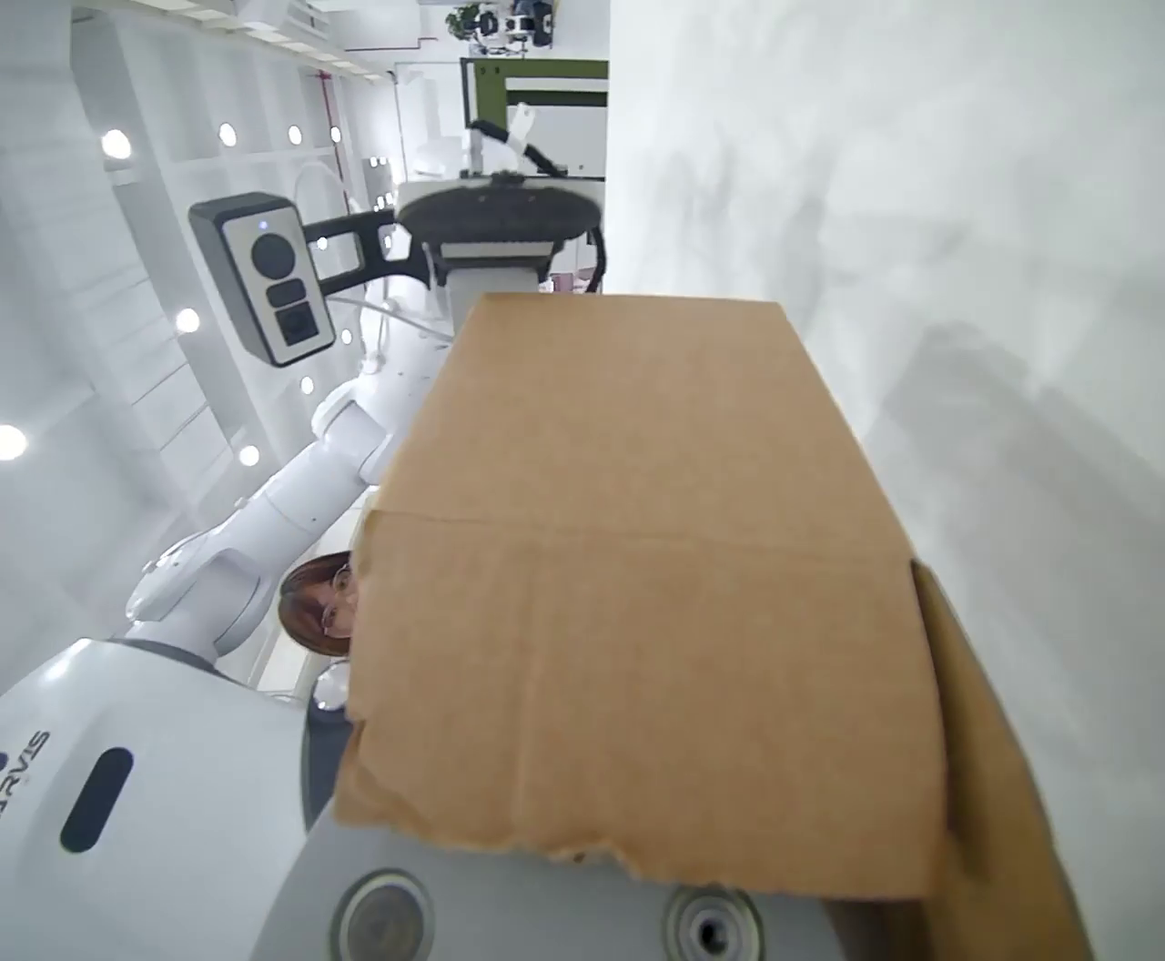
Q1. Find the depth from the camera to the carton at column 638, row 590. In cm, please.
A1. about 5.5 centimeters

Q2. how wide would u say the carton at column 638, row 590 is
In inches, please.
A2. about 3.2 inches

